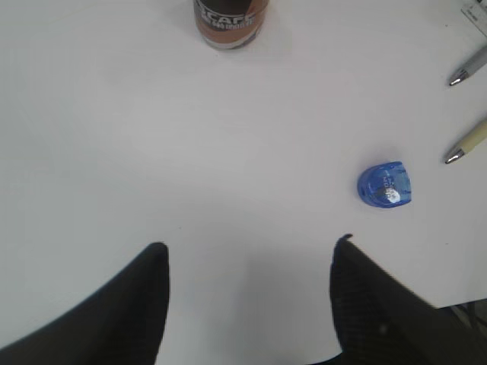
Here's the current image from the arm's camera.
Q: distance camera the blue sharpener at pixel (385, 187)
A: 30 centimetres
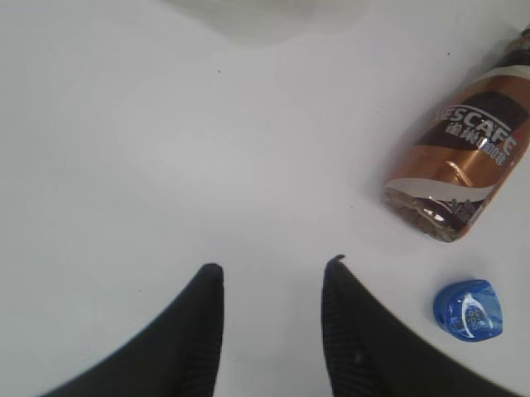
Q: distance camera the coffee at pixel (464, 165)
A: 24 centimetres
